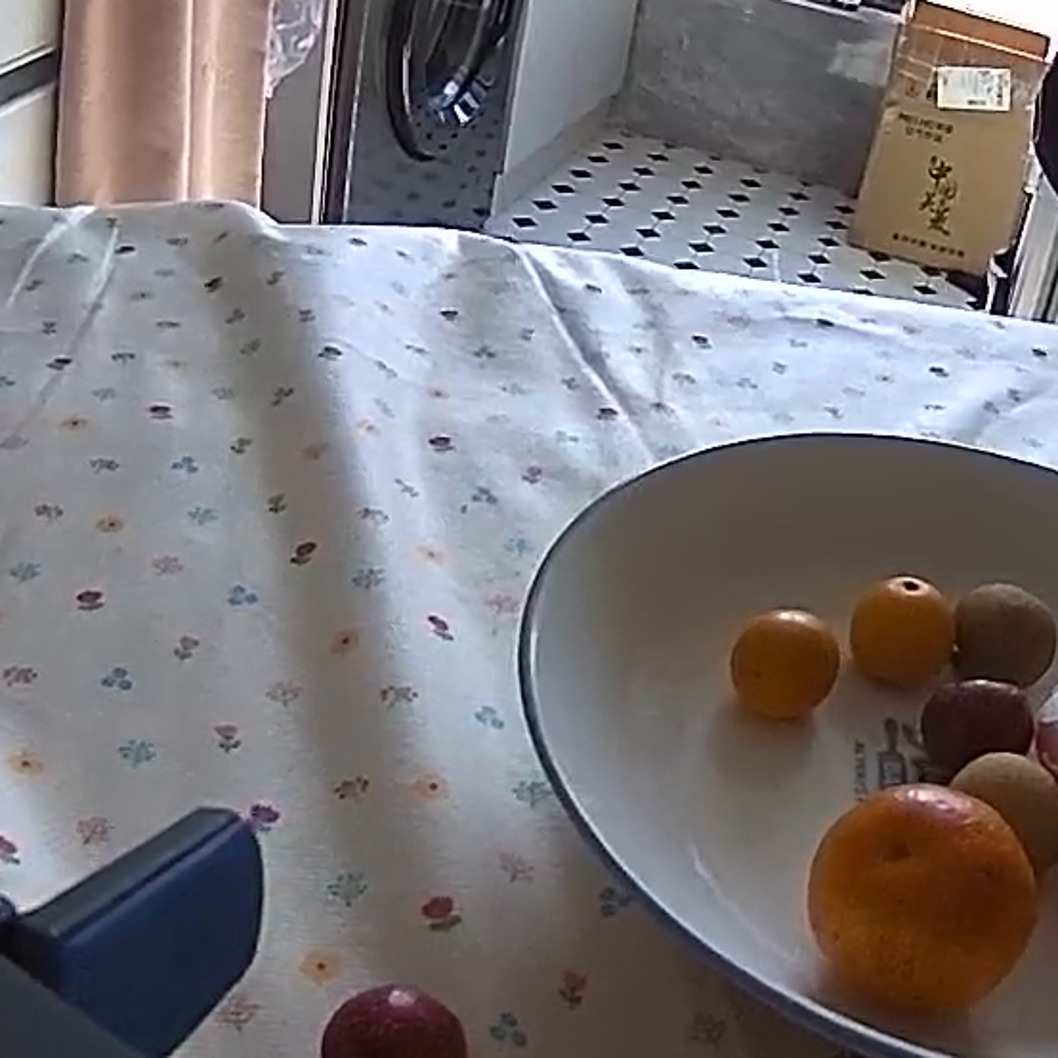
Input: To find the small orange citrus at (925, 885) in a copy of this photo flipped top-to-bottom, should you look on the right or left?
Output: right
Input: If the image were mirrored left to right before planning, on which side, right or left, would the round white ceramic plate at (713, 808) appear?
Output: left
